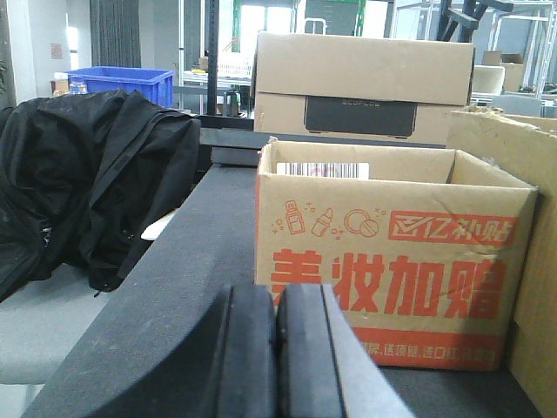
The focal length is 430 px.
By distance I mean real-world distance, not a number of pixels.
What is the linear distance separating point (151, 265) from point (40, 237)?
0.679m

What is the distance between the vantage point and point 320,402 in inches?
2.52

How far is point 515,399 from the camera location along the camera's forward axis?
324 mm

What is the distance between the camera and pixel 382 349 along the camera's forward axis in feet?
1.161

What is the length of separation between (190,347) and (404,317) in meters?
0.305

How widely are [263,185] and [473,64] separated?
31.49 inches

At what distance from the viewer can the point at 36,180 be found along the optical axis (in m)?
1.030

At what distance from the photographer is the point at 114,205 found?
3.436 feet

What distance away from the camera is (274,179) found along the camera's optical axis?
0.322m

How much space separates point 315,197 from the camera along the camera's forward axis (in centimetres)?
32.3

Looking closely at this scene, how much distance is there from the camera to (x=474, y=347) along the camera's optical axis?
350 mm

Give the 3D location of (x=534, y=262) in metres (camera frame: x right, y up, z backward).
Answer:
(0.194, -0.053, -0.319)

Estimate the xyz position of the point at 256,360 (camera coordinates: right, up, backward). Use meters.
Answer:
(-0.002, -0.028, -0.072)

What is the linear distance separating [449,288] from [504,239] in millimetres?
55

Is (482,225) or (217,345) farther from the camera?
(482,225)

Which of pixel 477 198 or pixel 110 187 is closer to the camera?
pixel 477 198

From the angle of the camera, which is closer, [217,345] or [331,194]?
[217,345]

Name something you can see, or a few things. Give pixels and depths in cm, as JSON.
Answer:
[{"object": "printed box", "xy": [392, 262], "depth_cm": 33.4}, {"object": "jacket", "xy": [88, 183], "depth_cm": 107.8}]
